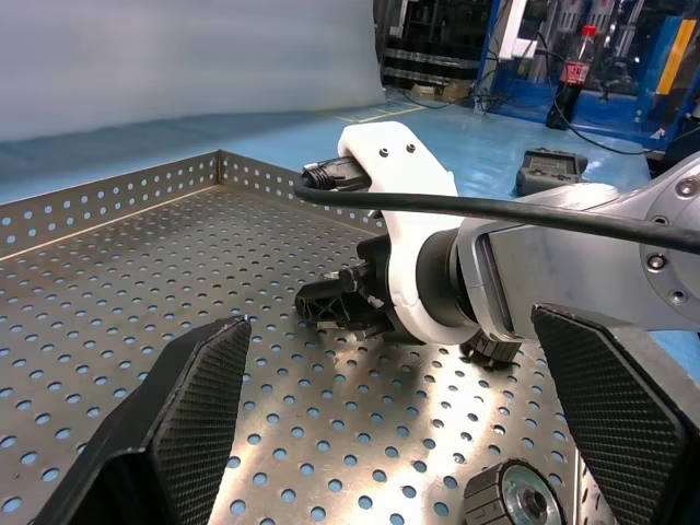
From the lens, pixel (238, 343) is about 0.098 m away.
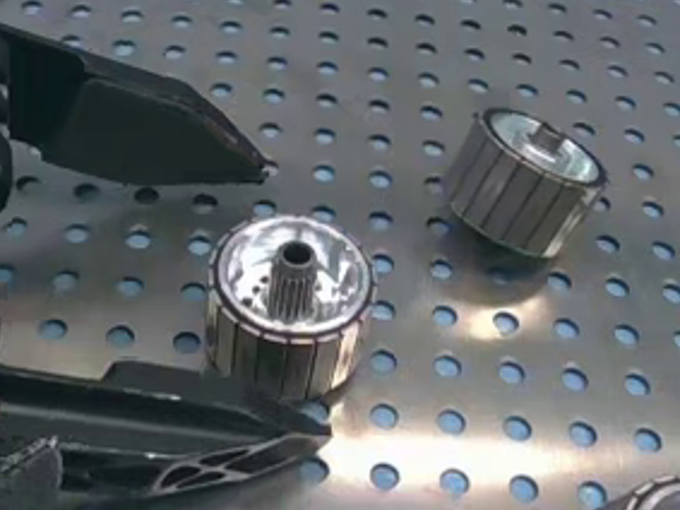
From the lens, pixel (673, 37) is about 0.365 m away.
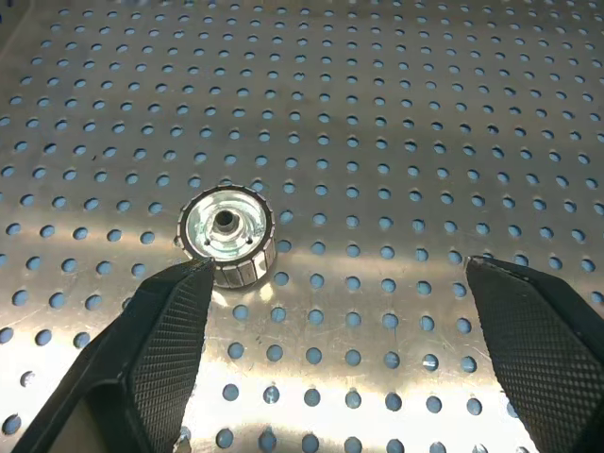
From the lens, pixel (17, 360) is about 0.171 m away.
